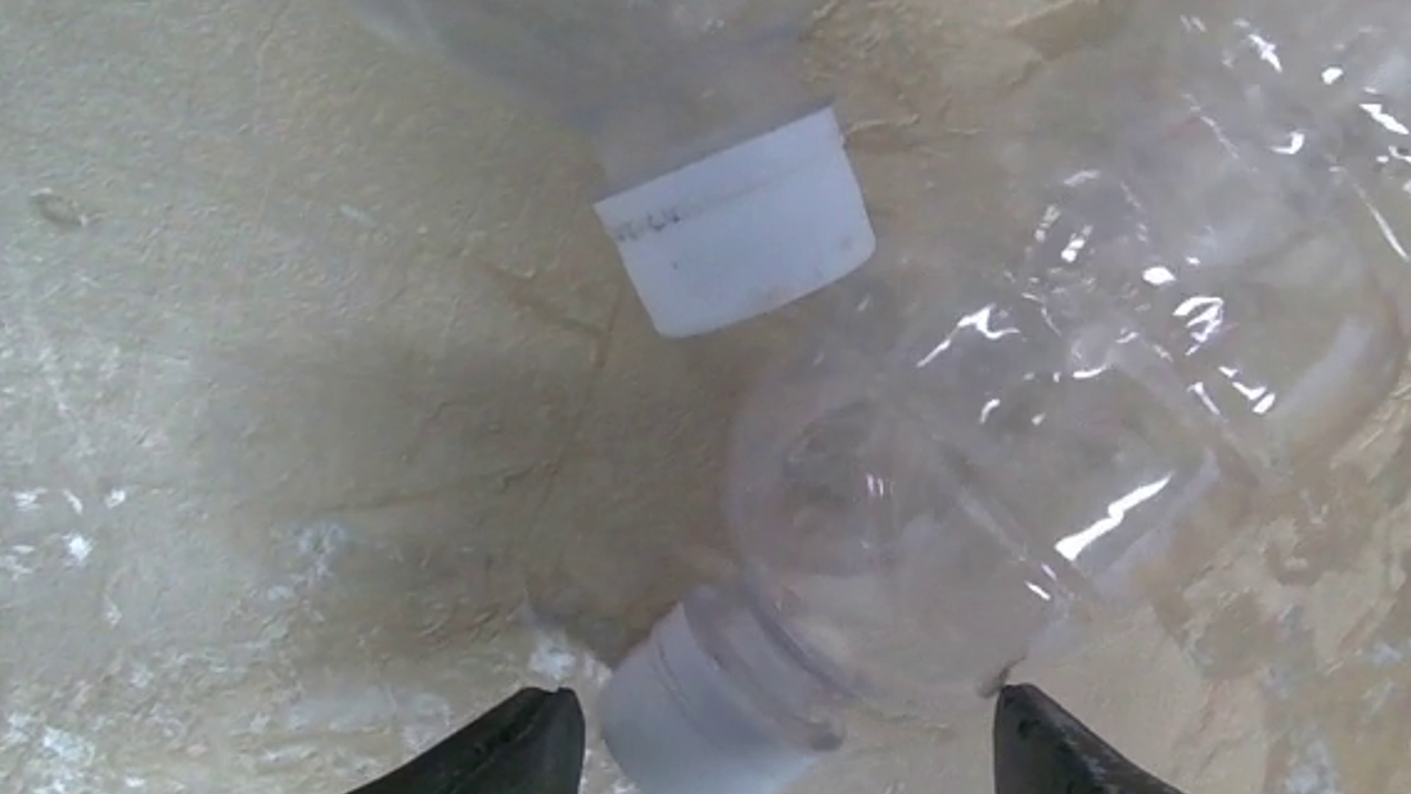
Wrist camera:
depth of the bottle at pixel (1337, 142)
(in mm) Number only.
198
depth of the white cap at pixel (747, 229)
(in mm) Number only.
117
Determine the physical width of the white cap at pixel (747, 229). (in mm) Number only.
18
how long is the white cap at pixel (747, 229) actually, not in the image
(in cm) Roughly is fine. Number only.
3
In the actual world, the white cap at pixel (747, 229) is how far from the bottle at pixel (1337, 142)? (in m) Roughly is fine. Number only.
0.14
